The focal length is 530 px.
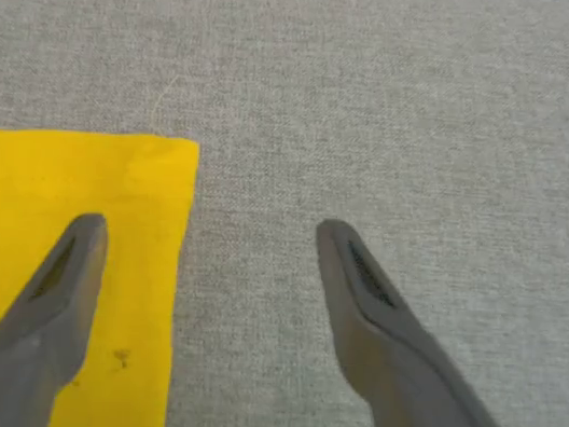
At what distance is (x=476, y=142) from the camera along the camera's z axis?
6.63 inches

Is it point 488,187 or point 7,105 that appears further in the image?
point 488,187

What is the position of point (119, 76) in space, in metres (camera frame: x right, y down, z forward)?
(-0.047, -0.040, 0.147)

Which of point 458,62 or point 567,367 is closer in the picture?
point 567,367

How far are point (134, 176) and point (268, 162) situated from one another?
3.8 centimetres

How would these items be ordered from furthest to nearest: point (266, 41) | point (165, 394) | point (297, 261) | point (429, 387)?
1. point (266, 41)
2. point (297, 261)
3. point (165, 394)
4. point (429, 387)

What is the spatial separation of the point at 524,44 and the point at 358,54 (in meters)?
0.059

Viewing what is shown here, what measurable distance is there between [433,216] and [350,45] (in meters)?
0.059

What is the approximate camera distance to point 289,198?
0.148 meters

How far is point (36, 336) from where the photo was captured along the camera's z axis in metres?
0.071

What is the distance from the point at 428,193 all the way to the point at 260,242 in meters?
0.051

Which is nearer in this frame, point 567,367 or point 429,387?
point 429,387

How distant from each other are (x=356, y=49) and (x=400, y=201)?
5.1cm

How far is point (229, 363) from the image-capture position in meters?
0.131

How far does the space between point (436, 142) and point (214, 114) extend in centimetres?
6.6

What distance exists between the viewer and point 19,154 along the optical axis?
0.428 ft

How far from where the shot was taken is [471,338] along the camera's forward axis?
5.84 inches

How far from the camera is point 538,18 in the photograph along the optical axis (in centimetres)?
19.4

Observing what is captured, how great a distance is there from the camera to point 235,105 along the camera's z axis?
15.3 cm

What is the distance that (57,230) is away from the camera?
0.423 feet

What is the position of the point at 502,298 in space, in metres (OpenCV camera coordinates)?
(0.057, 0.022, 0.154)

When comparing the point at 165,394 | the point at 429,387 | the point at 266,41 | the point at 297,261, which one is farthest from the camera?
the point at 266,41

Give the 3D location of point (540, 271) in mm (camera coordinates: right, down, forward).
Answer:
(69, 15, 159)
